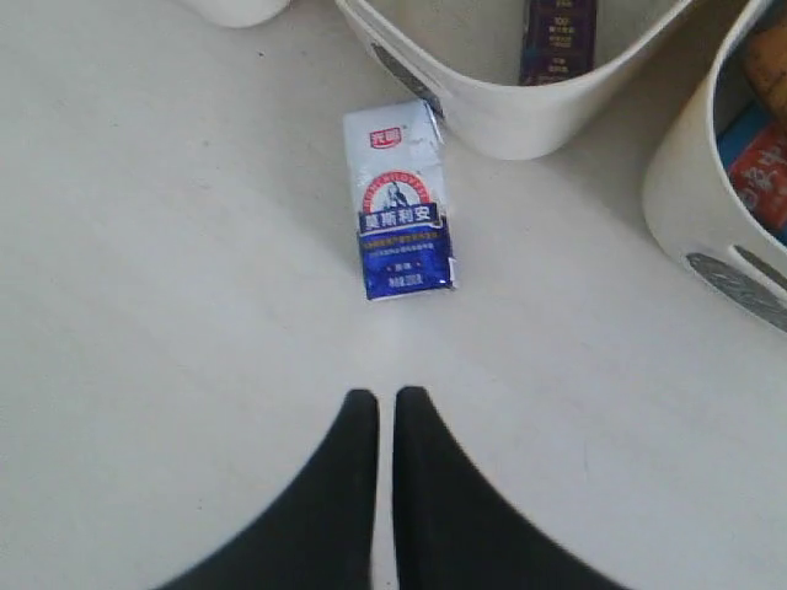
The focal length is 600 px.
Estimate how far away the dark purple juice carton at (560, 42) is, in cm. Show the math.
Physical span ≈ 3.6 cm
Edge pixels: (523, 41), (594, 44)
Span in pixels = √((594 − 523)² + (44 − 41)²) = 71 px
Distance from the camera = focal length × physical span ÷ span in pixels = 600 × 3.6 ÷ 71 = 30.4 cm
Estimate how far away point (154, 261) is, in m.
0.392
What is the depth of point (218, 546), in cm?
36.5
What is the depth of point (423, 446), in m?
0.092
